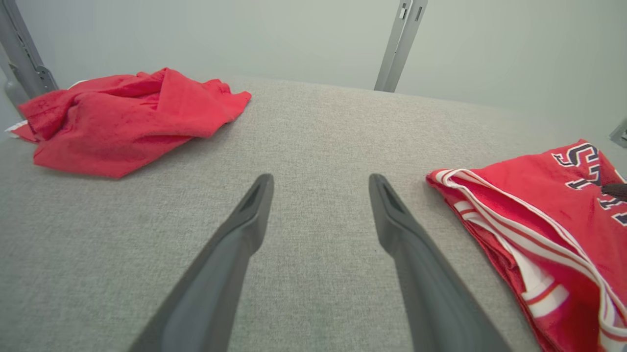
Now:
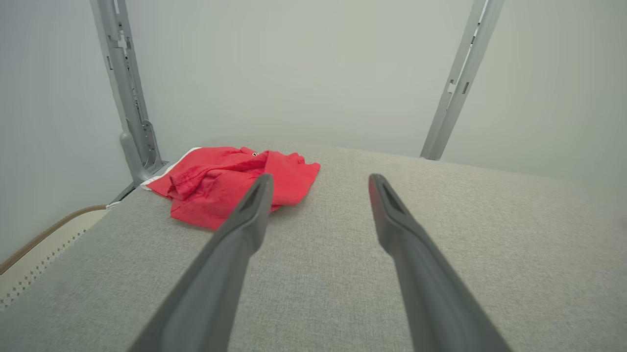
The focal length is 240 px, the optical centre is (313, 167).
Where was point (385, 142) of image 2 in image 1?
[336, 80]
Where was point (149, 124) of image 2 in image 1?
[45, 71]
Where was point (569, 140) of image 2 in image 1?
[515, 72]
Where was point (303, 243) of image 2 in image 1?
[222, 181]
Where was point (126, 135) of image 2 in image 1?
[12, 84]
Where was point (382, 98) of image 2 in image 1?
[330, 26]
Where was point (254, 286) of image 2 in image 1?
[149, 238]
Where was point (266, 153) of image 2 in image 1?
[163, 71]
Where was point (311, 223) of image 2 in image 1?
[235, 157]
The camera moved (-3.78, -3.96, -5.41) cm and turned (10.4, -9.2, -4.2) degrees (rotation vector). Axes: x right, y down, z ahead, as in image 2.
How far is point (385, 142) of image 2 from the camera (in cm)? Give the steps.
In image 1: (336, 80)
Lens distortion: small
Without the rotation = (336, 80) rotated by (-10.4, 9.2, 4.2) degrees = (379, 128)
Disparity in y = 128 − 142 = -14 px
Pixels from centre = 128 − 167 = -39 px
Depth = (focal length × move down − pixels from centre × move ahead) / disparity = (240 × (-3.96) − (-39) × (-5.41)) / (-14) = (-950.4 − 210.99) / (-14) = -1161.39 / (-14) = 83.0 cm
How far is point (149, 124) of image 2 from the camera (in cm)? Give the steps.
In image 1: (45, 71)
Lens distortion: too large to triangulate
Depth by eye ≈ 84.8 cm
